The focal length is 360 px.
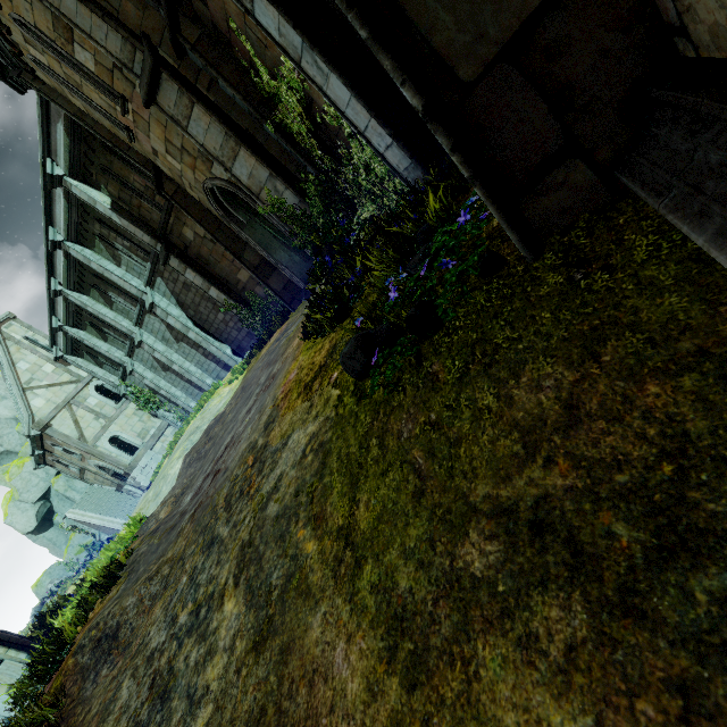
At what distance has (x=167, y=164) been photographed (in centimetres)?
1001

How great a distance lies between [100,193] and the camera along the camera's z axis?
46.3 feet

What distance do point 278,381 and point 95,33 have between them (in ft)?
26.9

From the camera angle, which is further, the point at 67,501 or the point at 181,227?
the point at 67,501

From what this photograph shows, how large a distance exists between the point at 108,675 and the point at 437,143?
740 centimetres

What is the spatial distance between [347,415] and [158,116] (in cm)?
991

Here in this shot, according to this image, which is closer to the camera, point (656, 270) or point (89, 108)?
point (656, 270)

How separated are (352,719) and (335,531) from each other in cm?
79

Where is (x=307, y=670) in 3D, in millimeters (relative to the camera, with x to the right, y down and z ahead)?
(-258, 1407, 1665)

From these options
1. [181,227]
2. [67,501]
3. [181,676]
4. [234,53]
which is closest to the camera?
[181,676]

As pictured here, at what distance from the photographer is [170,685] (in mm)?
2650

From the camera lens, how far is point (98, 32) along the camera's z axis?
7363mm

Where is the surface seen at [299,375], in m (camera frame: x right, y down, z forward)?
(-0.86, 0.16, 4.86)

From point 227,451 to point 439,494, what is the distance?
5.35 m

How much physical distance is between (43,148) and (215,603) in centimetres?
1758

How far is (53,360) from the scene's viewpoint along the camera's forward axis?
78.0 ft

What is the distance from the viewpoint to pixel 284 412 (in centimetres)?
427

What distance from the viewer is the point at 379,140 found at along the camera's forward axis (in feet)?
16.9

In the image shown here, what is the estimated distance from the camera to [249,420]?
20.3 feet

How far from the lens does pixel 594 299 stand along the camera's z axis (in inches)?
59.9

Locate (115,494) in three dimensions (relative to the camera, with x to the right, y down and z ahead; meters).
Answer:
(-18.83, 9.95, 27.58)

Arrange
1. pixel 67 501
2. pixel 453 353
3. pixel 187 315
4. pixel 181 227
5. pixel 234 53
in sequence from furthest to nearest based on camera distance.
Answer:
pixel 67 501 > pixel 187 315 > pixel 181 227 > pixel 234 53 > pixel 453 353
